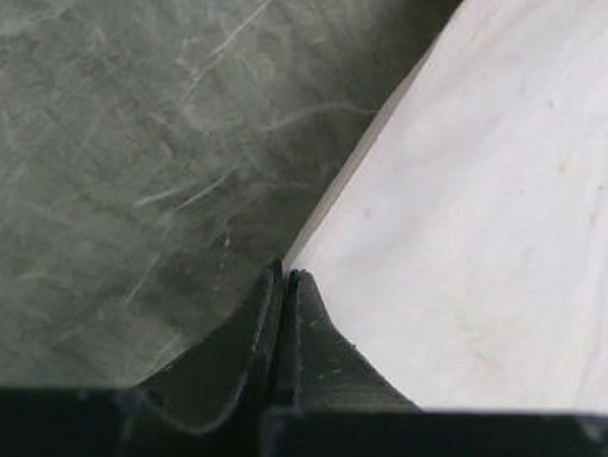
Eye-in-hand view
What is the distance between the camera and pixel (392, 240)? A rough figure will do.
28 cm

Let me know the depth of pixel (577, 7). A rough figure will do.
32 cm

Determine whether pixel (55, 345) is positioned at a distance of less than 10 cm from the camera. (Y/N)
N

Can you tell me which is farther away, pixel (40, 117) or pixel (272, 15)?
pixel (272, 15)

